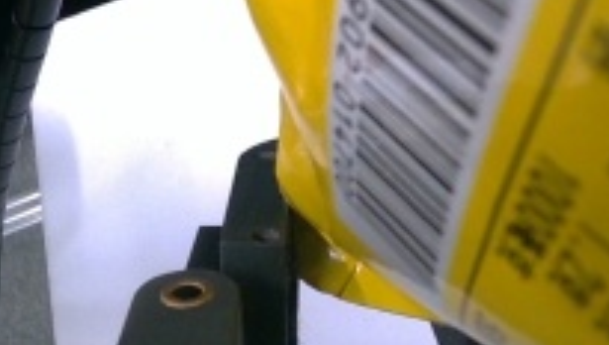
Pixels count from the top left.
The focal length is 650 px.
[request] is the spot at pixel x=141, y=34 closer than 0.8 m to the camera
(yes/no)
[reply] Yes.
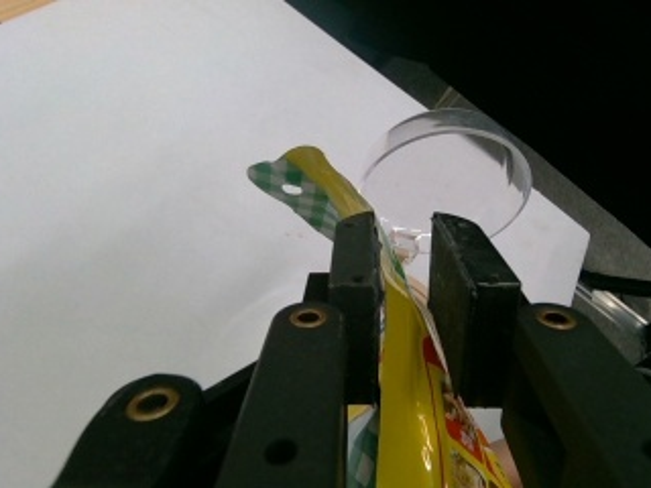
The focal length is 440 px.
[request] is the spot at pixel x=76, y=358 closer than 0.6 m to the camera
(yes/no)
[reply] Yes.
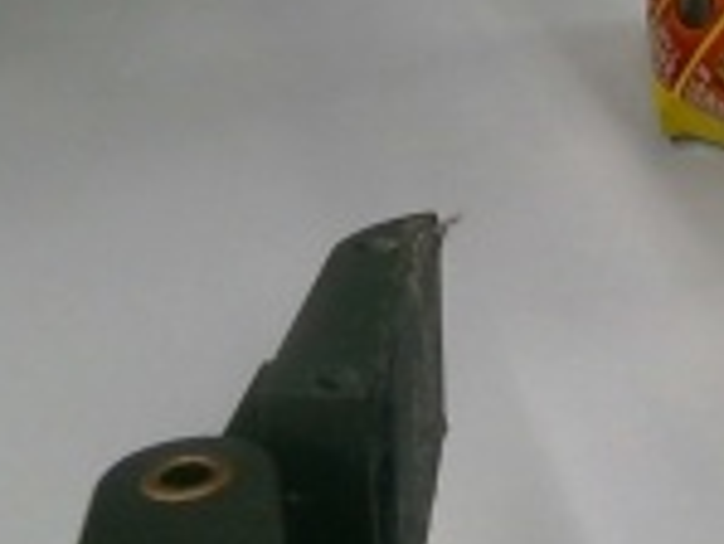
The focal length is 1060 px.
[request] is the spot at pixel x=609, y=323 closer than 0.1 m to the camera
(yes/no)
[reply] No.
